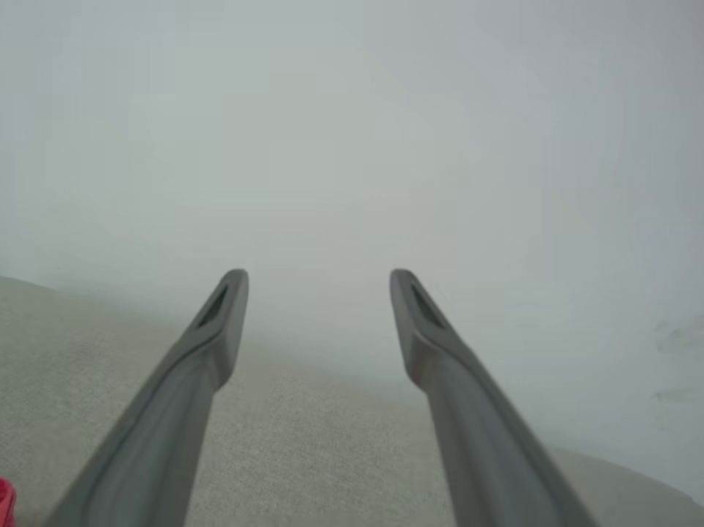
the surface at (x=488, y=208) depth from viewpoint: 0.511 m
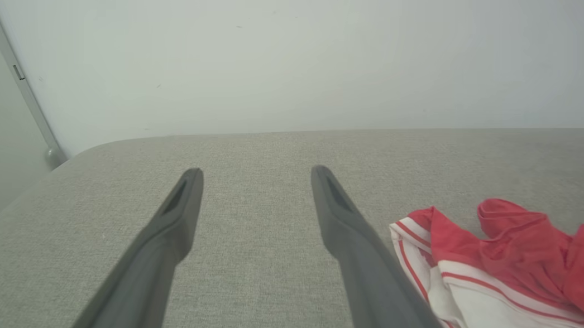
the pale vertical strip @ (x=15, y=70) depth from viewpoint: 0.591 m
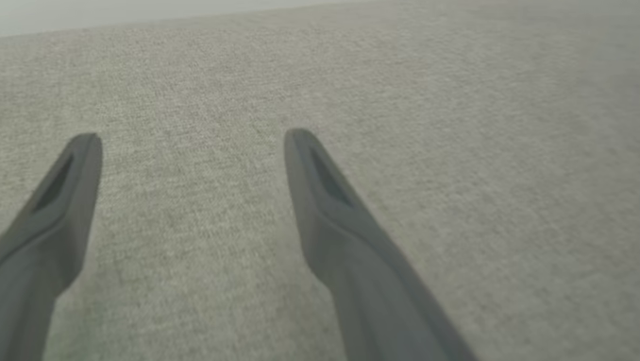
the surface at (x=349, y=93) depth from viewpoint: 0.207 m
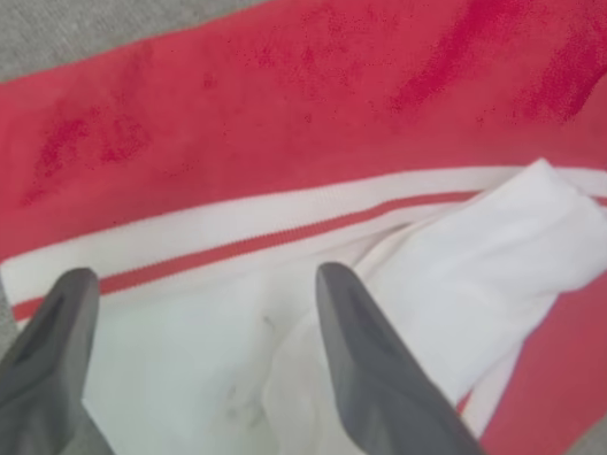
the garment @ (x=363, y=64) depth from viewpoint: 0.187 m
